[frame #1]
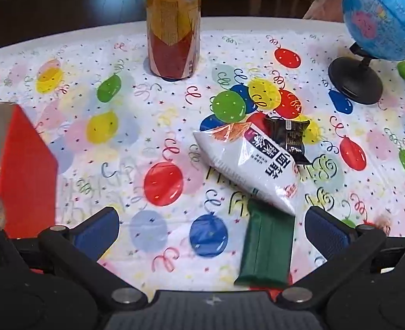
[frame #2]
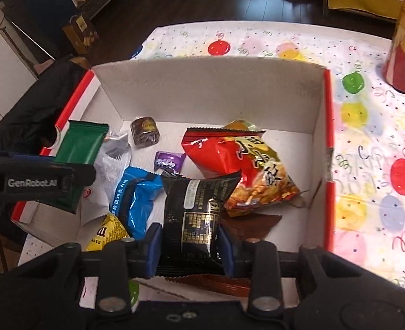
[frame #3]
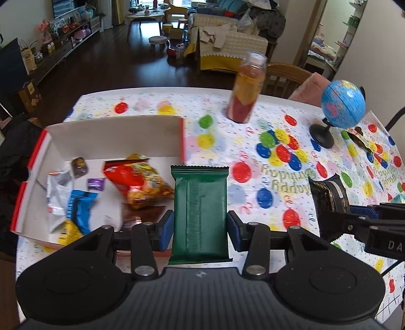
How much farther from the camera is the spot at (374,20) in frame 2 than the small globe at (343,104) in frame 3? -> 42.8 inches
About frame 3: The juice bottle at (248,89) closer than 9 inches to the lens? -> no
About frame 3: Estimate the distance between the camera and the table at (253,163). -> roughly 16.3 inches
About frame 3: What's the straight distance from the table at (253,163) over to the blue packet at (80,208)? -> roughly 14.2 inches
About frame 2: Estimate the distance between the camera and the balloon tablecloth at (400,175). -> roughly 10.1 inches
